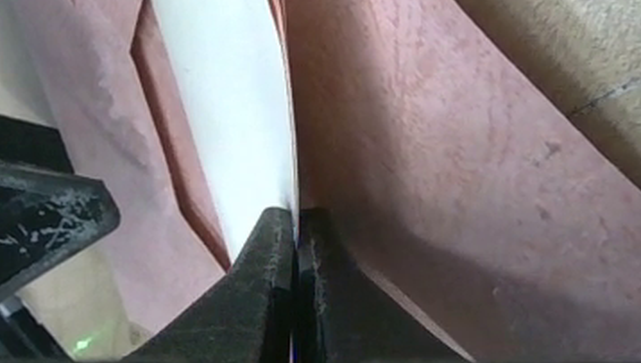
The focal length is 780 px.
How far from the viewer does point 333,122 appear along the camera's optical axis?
5.58 inches

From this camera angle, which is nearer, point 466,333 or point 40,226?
point 466,333

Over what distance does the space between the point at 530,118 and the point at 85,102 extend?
0.145m

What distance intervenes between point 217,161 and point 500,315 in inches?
2.95

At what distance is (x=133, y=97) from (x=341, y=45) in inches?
3.28

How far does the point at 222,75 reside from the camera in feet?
0.513

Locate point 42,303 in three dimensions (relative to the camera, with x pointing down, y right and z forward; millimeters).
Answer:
(59, -137, 381)

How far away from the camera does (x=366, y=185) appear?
0.144 m

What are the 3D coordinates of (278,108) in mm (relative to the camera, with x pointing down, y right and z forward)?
(-14, -8, 143)

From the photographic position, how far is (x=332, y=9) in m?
0.128

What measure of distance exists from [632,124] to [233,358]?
57 millimetres

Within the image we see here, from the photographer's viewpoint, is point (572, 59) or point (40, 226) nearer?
point (572, 59)

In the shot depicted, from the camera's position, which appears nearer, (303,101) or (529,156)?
(529,156)

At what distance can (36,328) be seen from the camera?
1.411 ft

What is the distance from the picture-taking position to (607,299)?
0.378 ft

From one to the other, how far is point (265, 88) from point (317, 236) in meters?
0.029

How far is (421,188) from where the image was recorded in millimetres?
134

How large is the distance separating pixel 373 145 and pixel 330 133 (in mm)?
11

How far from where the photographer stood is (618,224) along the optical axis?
108 mm

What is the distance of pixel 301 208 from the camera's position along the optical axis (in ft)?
0.513

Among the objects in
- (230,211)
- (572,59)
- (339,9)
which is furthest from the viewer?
(230,211)

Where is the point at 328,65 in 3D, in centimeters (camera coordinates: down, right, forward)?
(-2.0, 0.1, 13.5)

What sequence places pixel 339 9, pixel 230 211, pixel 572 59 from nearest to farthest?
pixel 572 59, pixel 339 9, pixel 230 211
